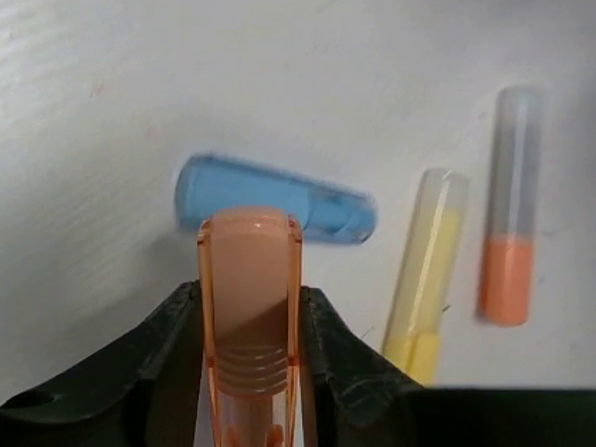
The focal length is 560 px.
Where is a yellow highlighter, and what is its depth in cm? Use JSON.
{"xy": [413, 331], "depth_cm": 24.6}
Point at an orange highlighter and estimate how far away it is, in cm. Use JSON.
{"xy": [520, 104], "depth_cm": 27.2}
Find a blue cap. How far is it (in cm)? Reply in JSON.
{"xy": [214, 182], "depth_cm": 19.2}
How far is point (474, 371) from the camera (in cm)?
28.7
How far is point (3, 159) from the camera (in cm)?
16.7
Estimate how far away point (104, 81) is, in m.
0.18
